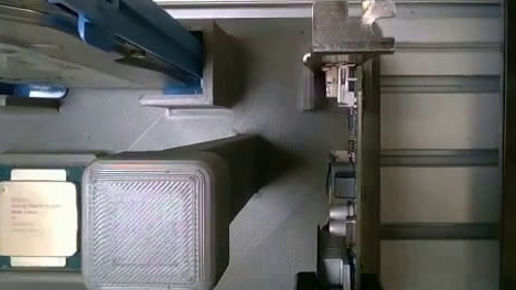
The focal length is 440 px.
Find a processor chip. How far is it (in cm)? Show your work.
Pixel: (35, 211)
Edge pixels: (36, 181), (36, 256)
Size in the image = 256 - 181 = 75 px
Physical size ≈ 3.7 cm
Depth = focal length * physical size / size in the image = 440 * 3.7 / 75 = 21.7 cm
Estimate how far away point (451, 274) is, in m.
0.224
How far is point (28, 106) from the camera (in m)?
0.201
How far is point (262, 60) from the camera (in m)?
0.222
